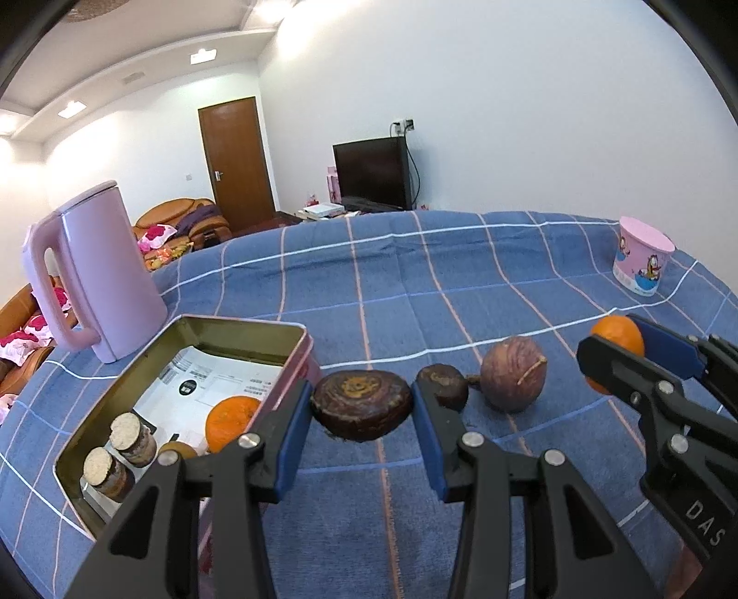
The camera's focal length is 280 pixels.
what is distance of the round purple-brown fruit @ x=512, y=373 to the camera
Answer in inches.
around 5.7 in
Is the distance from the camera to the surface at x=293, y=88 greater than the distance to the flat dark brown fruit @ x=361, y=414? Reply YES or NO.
YES
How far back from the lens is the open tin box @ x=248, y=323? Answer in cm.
around 20.9 cm
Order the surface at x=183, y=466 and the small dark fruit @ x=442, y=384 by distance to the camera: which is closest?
the surface at x=183, y=466
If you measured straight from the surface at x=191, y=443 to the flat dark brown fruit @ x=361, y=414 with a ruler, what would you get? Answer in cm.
around 15.3 cm
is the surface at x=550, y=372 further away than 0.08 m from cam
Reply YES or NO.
YES
